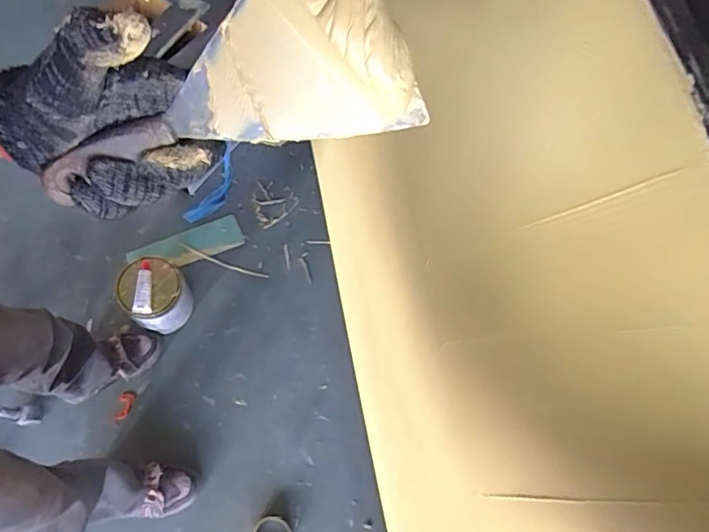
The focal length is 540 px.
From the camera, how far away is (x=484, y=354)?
38.1 cm

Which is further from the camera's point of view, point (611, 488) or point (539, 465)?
point (539, 465)

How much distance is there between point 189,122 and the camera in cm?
29.7

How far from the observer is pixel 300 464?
1248 millimetres

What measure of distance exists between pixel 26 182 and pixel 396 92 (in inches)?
60.14

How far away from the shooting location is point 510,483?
13.97 inches

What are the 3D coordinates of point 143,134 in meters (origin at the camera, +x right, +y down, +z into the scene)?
(-0.119, -0.074, 0.292)

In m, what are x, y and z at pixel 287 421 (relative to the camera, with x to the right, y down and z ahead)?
(-0.163, 0.369, 1.282)

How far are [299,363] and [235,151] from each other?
67.7cm

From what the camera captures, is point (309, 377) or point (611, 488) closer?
point (611, 488)

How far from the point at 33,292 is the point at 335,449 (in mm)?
907

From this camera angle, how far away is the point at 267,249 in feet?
4.744

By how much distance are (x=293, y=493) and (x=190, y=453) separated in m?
0.257

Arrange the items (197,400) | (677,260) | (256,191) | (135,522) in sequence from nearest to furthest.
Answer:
(677,260), (135,522), (197,400), (256,191)

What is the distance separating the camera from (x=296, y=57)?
0.919 feet

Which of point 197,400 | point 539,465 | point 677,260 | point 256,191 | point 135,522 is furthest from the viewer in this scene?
point 256,191

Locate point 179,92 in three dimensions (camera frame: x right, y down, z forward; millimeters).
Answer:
(-97, -95, 288)

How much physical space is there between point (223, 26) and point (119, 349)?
111.6 cm

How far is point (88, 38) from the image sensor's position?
22.8 cm

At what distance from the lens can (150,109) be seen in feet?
0.959

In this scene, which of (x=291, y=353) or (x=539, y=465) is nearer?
(x=539, y=465)

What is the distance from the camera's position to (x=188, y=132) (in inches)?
11.77

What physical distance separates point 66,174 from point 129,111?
0.055 m
